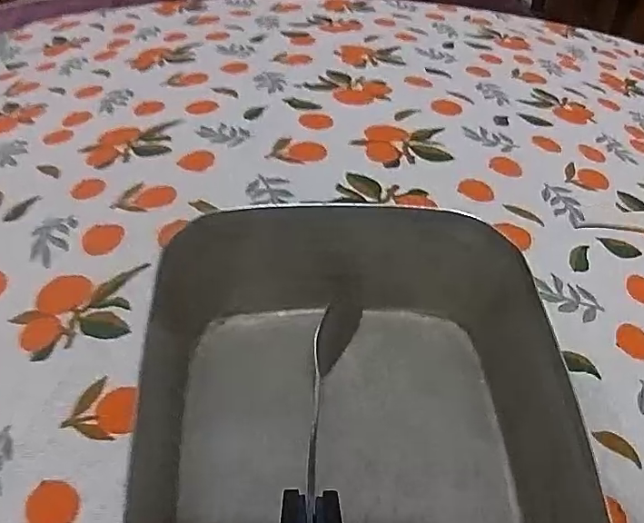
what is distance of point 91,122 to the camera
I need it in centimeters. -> roughly 35.1 centimeters
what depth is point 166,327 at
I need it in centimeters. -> roughly 17.3 centimeters
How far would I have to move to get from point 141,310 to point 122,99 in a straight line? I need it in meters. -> roughly 0.211 meters
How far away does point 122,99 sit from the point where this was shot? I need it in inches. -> roughly 14.8 inches
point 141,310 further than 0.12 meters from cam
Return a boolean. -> true
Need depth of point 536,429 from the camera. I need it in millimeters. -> roughly 170 millimeters
